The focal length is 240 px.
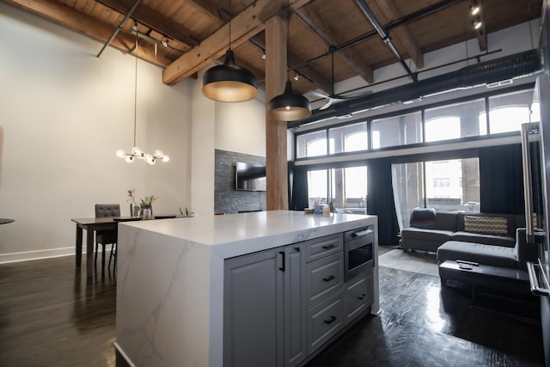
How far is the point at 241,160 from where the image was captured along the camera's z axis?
6.82 meters

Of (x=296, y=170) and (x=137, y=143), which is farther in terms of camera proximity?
(x=296, y=170)

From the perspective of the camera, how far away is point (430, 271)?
3895mm

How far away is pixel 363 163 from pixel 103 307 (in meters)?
6.39

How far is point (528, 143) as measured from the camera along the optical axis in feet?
5.46

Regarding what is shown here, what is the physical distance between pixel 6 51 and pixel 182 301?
223 inches

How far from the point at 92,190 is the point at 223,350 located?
200 inches

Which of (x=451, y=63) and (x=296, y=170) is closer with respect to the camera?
(x=451, y=63)

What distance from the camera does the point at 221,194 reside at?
6238 millimetres

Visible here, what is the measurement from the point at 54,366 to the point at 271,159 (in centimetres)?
273

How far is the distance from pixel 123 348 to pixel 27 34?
18.3 feet

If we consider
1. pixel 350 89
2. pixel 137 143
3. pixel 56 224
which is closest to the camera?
pixel 56 224

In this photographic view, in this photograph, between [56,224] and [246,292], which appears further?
[56,224]

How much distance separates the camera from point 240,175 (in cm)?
666

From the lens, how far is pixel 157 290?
1.43 metres

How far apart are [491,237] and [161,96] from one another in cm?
749

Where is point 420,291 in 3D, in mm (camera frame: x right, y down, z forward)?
(1817, 1351, 3049)

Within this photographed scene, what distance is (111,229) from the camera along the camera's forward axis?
379 centimetres

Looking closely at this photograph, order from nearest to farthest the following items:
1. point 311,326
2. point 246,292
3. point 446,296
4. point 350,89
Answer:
point 246,292
point 311,326
point 446,296
point 350,89

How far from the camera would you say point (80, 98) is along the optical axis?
187 inches

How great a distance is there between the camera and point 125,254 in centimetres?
179

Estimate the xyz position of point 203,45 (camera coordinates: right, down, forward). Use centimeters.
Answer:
(-148, -283, 503)

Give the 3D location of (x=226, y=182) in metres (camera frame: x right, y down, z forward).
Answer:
(-1.27, -0.02, 6.39)
